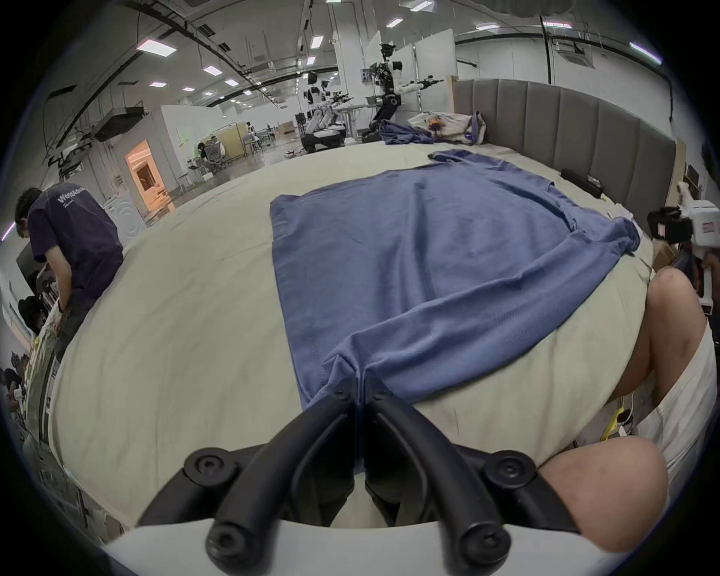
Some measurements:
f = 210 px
How far from the spot at pixel (311, 205) is the spot at pixel (472, 176)?
[a] 355 millimeters
[b] 198 millimeters
[c] 637 millimeters
-> a
How far is the spot at pixel (416, 334) from where the picture was taken?
[a] 222 millimeters
[b] 152 millimeters
-> b
Tell me how far it is between the spot at pixel (392, 135) and the spot at pixel (285, 307).
[a] 1974 millimeters
[b] 1009 millimeters
[c] 3861 millimeters
-> b
Is the separation between the spot at pixel (285, 307) and the camera under 81 millimeters?
[a] Yes
[b] No
-> b
Pick the farther one: the spot at pixel (472, 176) or the spot at pixel (233, 318).
[a] the spot at pixel (472, 176)
[b] the spot at pixel (233, 318)
-> a
From where this photo was taken, how far away is the spot at pixel (311, 205)?
[a] 738 millimeters
[b] 361 millimeters
-> b
Check whether the distance from the camera to the spot at pixel (392, 135) is below 500 millimeters.
[a] Yes
[b] No
-> b
Depth reading at the spot at pixel (280, 357)?
[a] 352 millimeters
[b] 74 millimeters
[c] 161 millimeters
[d] 34 millimeters
-> c
